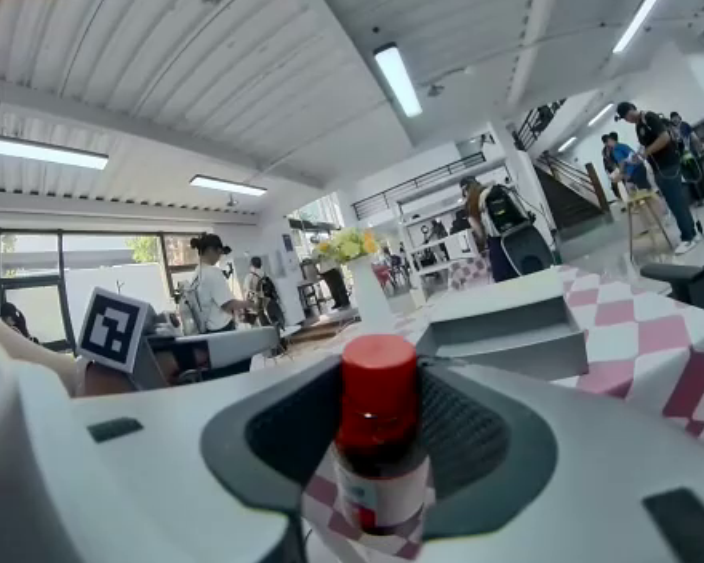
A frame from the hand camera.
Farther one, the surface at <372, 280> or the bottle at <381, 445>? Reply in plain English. Depth comparison of the surface at <372, 280> and the bottle at <381, 445>: the farther is the surface at <372, 280>.
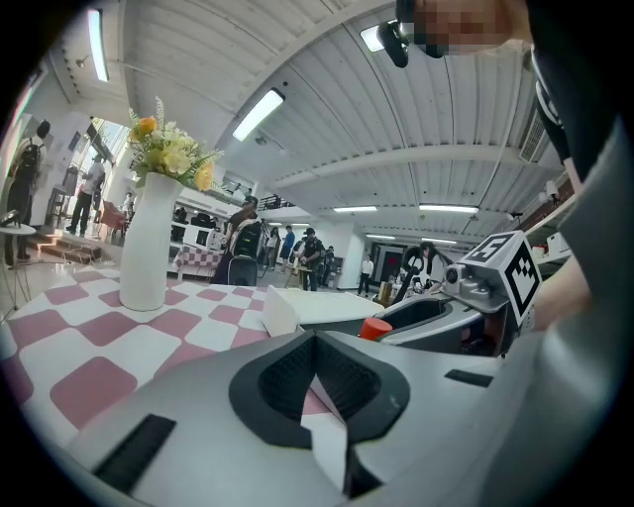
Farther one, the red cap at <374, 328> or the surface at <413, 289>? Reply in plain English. Depth comparison of the red cap at <374, 328> and the surface at <413, 289>: the farther is the surface at <413, 289>.
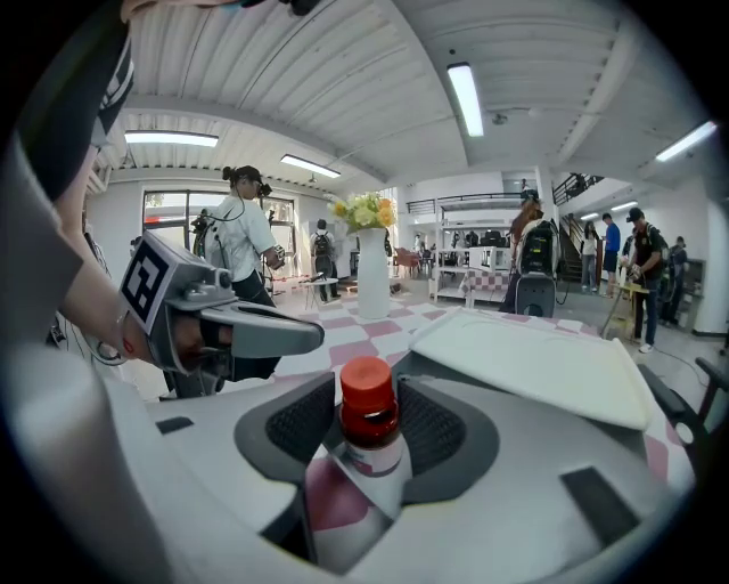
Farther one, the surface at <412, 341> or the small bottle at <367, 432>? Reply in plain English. Depth comparison of the surface at <412, 341> and the small bottle at <367, 432>: the farther is the surface at <412, 341>.
